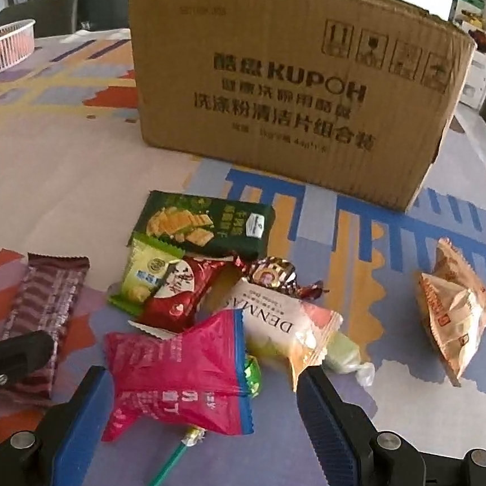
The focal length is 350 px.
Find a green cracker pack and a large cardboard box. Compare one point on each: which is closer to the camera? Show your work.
Green cracker pack: pixel (207, 226), depth: about 21.4 cm
Large cardboard box: pixel (333, 85), depth: about 18.5 cm
Compare the depths: 18.5 < 21.4
Closer: large cardboard box
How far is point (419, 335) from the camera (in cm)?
17.9
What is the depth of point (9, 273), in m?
0.207
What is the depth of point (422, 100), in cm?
16.4
